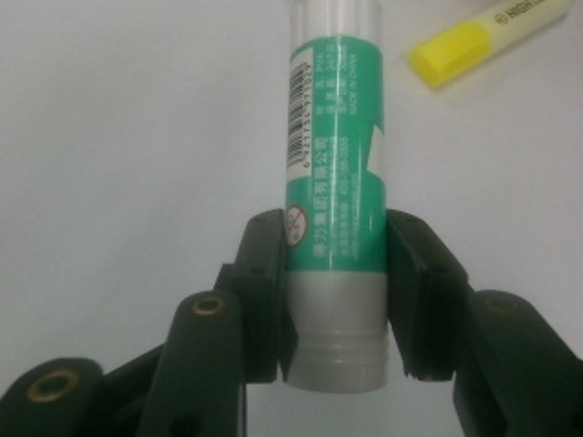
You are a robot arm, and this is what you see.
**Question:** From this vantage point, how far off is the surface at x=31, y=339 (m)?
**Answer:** 0.150 m

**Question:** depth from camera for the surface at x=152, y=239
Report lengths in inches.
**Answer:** 6.6 in

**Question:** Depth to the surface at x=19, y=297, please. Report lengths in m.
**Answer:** 0.154 m

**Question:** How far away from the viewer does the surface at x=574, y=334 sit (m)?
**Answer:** 0.176 m

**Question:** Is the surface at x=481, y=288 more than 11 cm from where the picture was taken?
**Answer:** Yep

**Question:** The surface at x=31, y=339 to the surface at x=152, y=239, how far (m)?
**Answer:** 0.057 m

